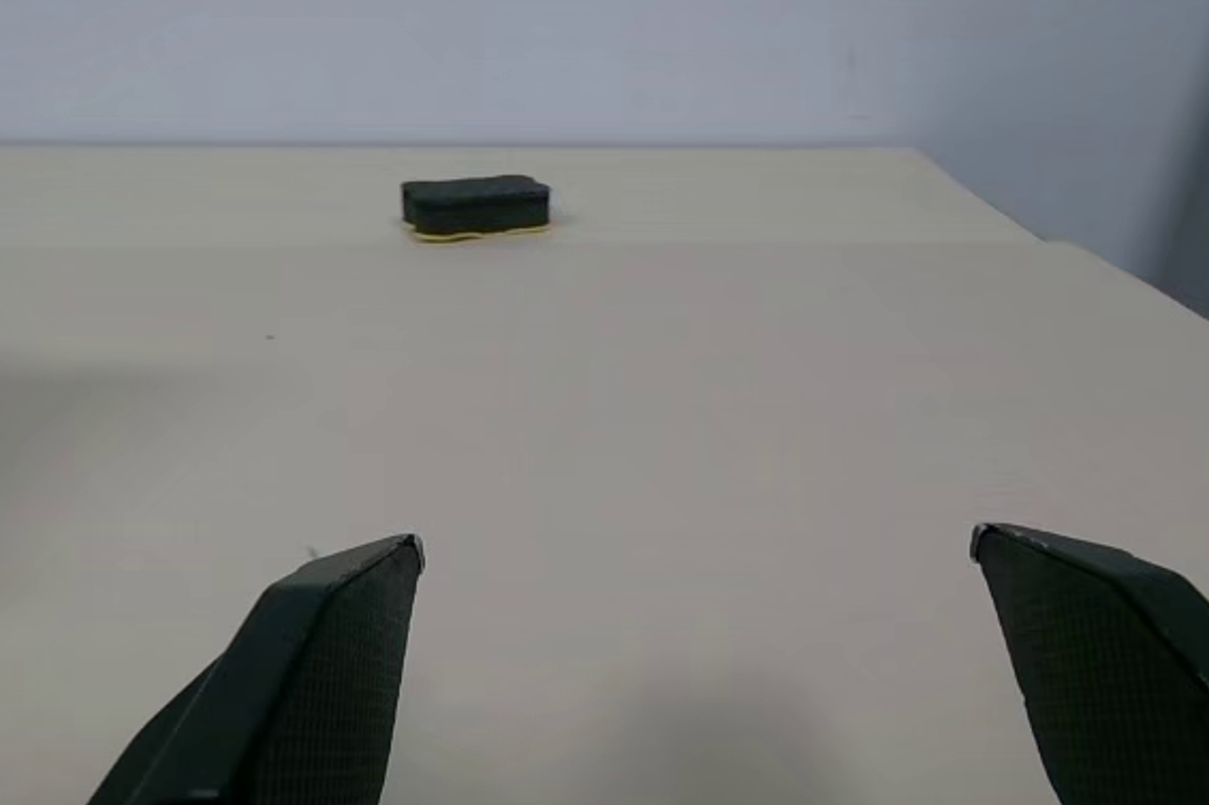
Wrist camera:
Is the dark block seen at (475,203)'s width bigger than 7 centimetres? Write 1 for yes and 0 for no. 0
the depth at the dark block seen at (475,203)? Spell it out. forty centimetres
Please tell me how long the dark block seen at (475,203) is. Spell it out. seven centimetres
